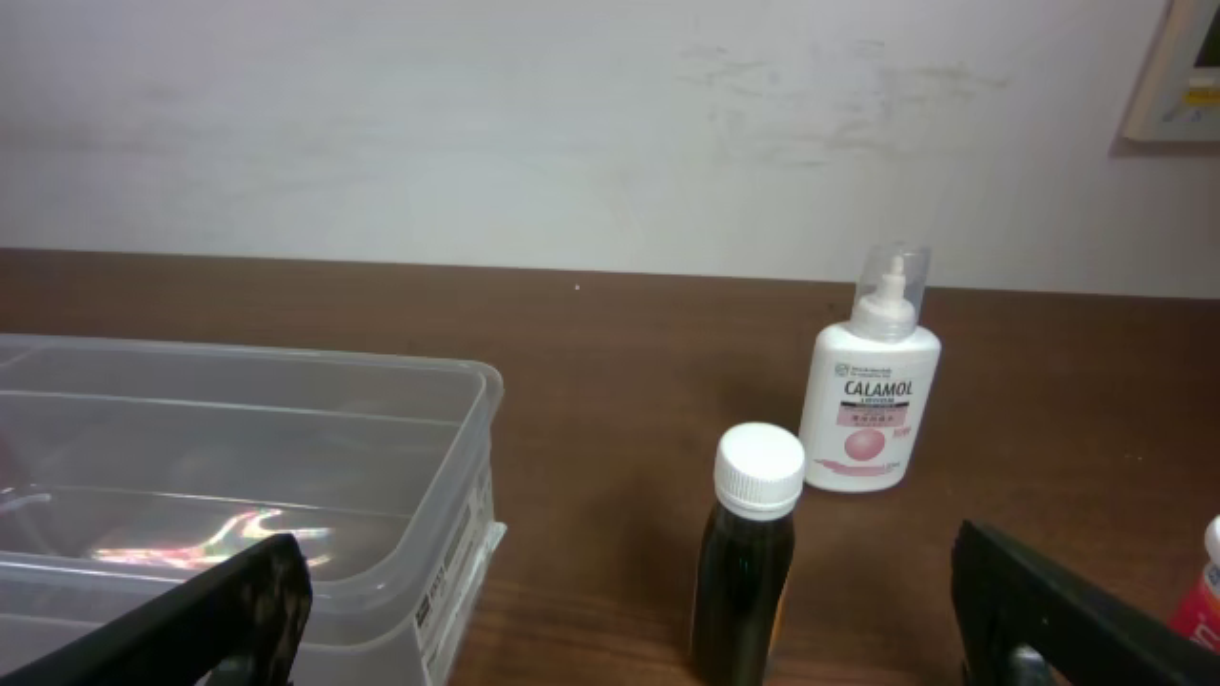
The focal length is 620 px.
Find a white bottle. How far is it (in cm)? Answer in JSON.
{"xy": [874, 351], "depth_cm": 30.2}
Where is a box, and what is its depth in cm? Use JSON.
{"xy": [187, 448], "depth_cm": 33.6}
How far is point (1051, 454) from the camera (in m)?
0.377
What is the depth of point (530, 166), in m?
0.613
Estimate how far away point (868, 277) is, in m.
0.311
